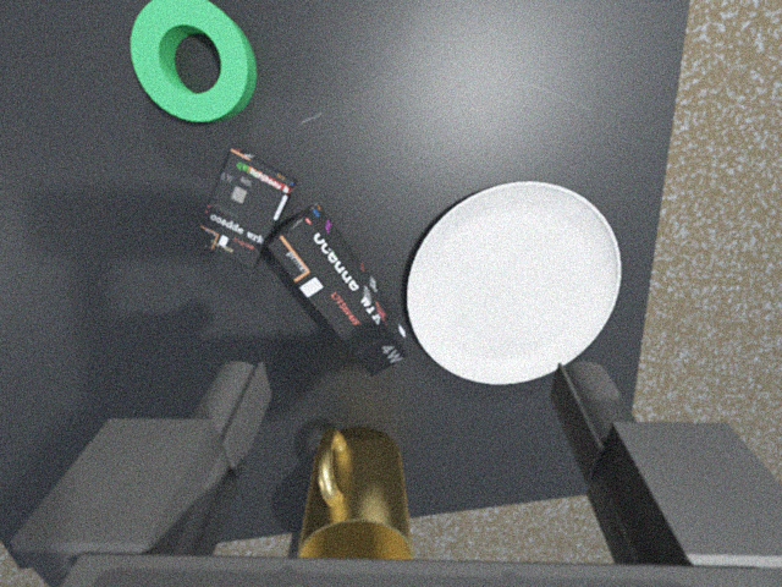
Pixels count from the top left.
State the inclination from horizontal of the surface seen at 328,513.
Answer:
90°
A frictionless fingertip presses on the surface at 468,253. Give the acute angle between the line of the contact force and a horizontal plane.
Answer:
90°
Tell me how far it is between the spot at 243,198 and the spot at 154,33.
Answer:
9.0 cm
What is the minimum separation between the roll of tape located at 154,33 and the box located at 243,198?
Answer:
1.7 cm
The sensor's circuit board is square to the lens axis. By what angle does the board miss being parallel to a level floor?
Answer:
22°
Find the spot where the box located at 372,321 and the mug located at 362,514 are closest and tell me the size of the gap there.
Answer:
6.4 cm
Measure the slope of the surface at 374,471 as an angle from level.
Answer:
89°
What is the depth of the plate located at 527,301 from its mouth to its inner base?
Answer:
1.0 cm
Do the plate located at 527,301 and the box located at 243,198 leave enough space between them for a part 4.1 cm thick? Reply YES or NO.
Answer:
YES
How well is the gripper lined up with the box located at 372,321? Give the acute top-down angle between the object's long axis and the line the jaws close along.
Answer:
58°
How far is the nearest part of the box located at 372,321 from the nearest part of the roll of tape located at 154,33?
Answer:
6.7 cm
